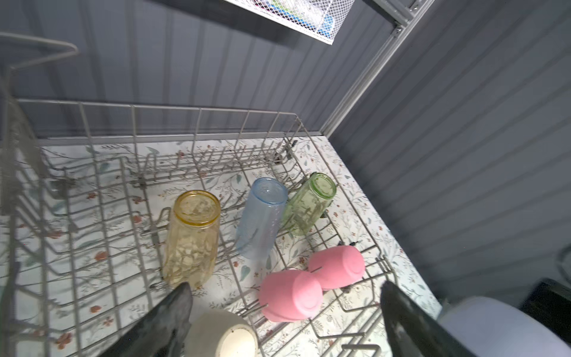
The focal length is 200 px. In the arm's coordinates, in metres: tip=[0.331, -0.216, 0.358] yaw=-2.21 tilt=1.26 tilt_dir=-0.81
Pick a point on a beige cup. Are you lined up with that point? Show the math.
Beige cup: pixel (221, 335)
Where the gripper would land, going straight down: (202, 343)
Gap right in the picture ≈ 0.014 m
Gap up in the picture ≈ 0.004 m
Picture right, in the arm's axes = (cos(yaw), sin(yaw)) = (cos(-2.21), sin(-2.21)) = (-0.597, -0.803)
Picture up, in the arm's axes = (-sin(yaw), cos(yaw)) = (0.803, -0.597)
Move = gap right × picture right + gap up × picture up = 0.014 × (-0.597, -0.803) + 0.004 × (0.803, -0.597) = (-0.005, -0.014) m
New position = tip + move = (0.331, -0.216) + (-0.005, -0.014) = (0.326, -0.230) m
Distance to move = √((-0.005)² + (-0.014)²) = 0.015 m
Lined up (within 0.02 m)? 0.015 < 0.02, so yes
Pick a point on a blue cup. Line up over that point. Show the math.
Blue cup: pixel (260, 221)
Where the gripper would land, going straight down: (202, 343)
Gap right in the picture ≈ 0.051 m
Gap up in the picture ≈ 0.156 m
Picture right, in the arm's axes = (cos(yaw), sin(yaw)) = (cos(-2.21), sin(-2.21)) = (-0.597, -0.803)
Picture up, in the arm's axes = (-sin(yaw), cos(yaw)) = (0.803, -0.597)
Move = gap right × picture right + gap up × picture up = 0.051 × (-0.597, -0.803) + 0.156 × (0.803, -0.597) = (0.095, -0.134) m
New position = tip + move = (0.331, -0.216) + (0.095, -0.134) = (0.426, -0.350) m
Distance to move = √(0.095² + (-0.134)²) = 0.164 m
Lined up before the move (within 0.02 m)? 0.164 ≥ 0.02, so no
